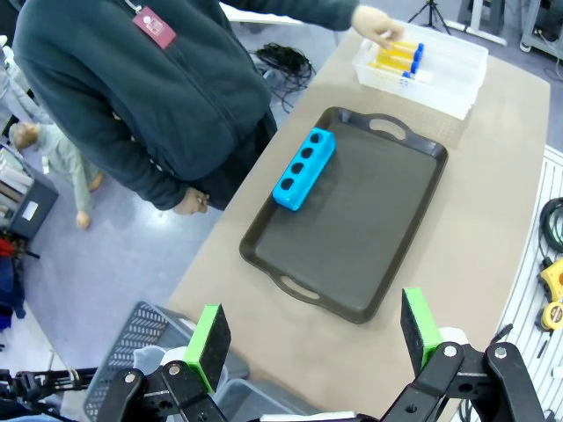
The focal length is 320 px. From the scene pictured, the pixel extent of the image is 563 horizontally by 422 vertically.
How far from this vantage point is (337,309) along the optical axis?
54.0 cm

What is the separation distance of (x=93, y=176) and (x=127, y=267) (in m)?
0.785

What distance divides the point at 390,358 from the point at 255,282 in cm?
29.0

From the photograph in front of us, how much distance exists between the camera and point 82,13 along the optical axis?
13.42 inches

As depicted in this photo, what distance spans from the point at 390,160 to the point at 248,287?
1.259 ft

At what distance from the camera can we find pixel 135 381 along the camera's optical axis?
87mm

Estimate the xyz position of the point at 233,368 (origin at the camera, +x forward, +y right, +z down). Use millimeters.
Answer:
(470, -81, 245)

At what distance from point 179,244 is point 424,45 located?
1555mm

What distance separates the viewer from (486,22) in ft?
5.670

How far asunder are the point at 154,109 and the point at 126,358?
1.570 ft

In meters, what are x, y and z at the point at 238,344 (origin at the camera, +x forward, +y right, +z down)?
(0.574, -0.086, 0.245)

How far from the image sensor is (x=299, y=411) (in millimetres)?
422

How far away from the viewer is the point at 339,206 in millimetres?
621

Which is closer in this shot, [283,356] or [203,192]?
[283,356]

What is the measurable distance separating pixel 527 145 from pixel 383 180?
1.197 feet

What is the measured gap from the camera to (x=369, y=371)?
0.498m

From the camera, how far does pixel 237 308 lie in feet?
1.970

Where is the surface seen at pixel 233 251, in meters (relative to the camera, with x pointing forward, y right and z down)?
(0.647, -0.103, 0.073)

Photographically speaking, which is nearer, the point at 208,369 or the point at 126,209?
the point at 208,369

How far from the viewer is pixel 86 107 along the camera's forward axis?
17.94 inches

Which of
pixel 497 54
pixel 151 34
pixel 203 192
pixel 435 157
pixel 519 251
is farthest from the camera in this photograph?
pixel 497 54

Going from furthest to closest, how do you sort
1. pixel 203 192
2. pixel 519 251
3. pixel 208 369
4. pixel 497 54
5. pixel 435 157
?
1. pixel 497 54
2. pixel 203 192
3. pixel 435 157
4. pixel 519 251
5. pixel 208 369

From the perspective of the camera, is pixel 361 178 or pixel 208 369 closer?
pixel 208 369
